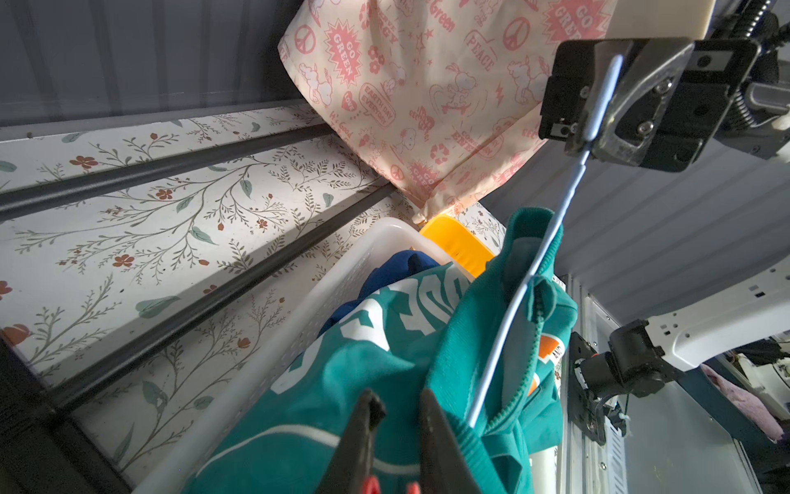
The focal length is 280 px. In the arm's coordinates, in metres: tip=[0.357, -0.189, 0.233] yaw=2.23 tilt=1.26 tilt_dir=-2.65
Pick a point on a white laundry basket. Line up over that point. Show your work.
White laundry basket: pixel (391, 235)
Spot straight below the gripper: (277, 475)
Offset right in the image ≈ 0.057 m
Offset up in the image ≈ 0.210 m
Image right, in the arm's axes = (cos(yaw), sin(yaw)) = (cos(2.23), sin(2.23)) = (-0.612, 0.790)
Image up, in the arm's axes = (-sin(yaw), cos(yaw)) = (-0.790, -0.612)
Move = offset right × image right + offset up × image up = 0.057 × (-0.612, 0.790) + 0.210 × (-0.790, -0.612) = (-0.201, -0.083) m
Goal = tip + move = (0.357, -0.189) + (-0.201, -0.083) = (0.156, -0.272) m
Length of the move = √((-0.201)² + (-0.083)²) = 0.217 m
Lined up to begin with (within 0.02 m)? 0.217 ≥ 0.02, so no
